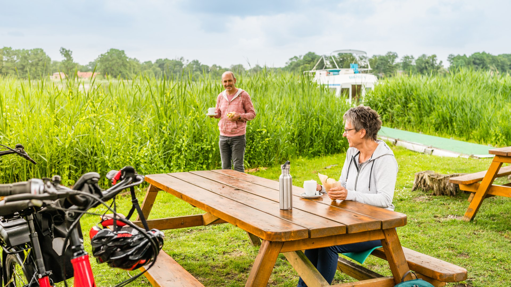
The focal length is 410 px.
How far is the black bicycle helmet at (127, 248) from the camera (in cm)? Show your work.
Endpoints: (91, 239), (162, 245)
Real span ≈ 24.1 cm
Span in pixels = √((162 − 91)² + (245 − 239)²) = 71 px
Depth = focal length × real span ÷ span in pixels = 410 × 24.1 ÷ 71 = 139.2 cm
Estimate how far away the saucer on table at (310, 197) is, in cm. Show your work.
Endpoints: (297, 194), (323, 194)
Real span ≈ 16.4 cm
Span in pixels = 323 − 297 = 26 px
Depth = focal length × real span ÷ span in pixels = 410 × 16.4 ÷ 26 = 258.6 cm
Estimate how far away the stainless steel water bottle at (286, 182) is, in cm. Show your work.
Endpoints: (286, 161), (286, 209)
Real span ≈ 26.7 cm
Span in pixels = 209 − 161 = 48 px
Depth = focal length × real span ÷ span in pixels = 410 × 26.7 ÷ 48 = 228.1 cm
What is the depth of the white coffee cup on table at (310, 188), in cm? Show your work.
Endpoints: (311, 179), (311, 196)
Real span ≈ 10.4 cm
Span in pixels = 196 − 179 = 17 px
Depth = focal length × real span ÷ span in pixels = 410 × 10.4 ÷ 17 = 250.8 cm
